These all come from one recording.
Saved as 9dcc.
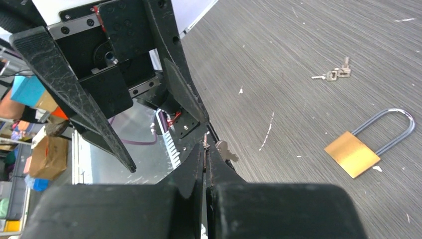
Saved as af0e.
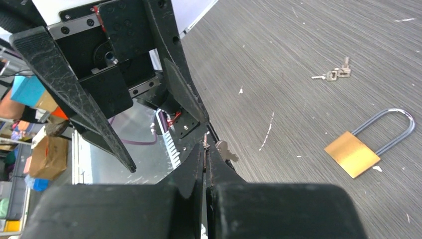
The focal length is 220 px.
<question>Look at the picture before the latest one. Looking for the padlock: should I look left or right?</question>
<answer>right</answer>
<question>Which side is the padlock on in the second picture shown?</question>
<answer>right</answer>
